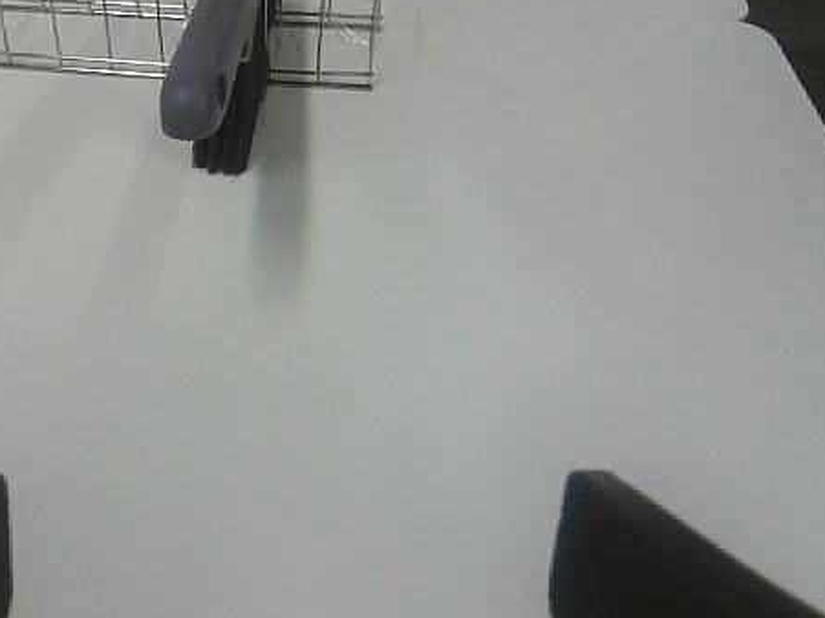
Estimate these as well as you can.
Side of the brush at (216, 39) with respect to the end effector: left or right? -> My answer: left.
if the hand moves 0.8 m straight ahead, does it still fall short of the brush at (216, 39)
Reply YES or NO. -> NO.
